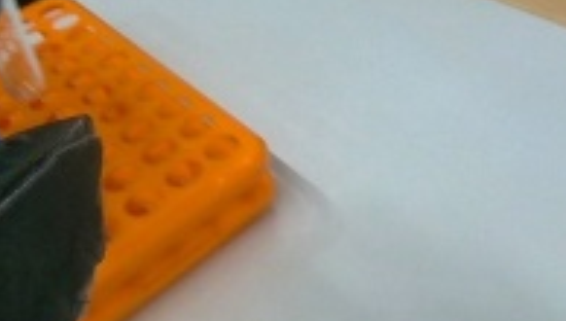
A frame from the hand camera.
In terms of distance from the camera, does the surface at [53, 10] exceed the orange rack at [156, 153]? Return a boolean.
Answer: True
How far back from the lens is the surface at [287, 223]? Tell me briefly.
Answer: Depth: 33.4 cm.
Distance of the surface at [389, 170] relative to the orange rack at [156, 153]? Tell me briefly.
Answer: I get 12.4 cm.
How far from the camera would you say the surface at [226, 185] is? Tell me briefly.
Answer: I'd estimate 29.8 cm.
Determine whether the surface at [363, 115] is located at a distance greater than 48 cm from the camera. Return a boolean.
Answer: False
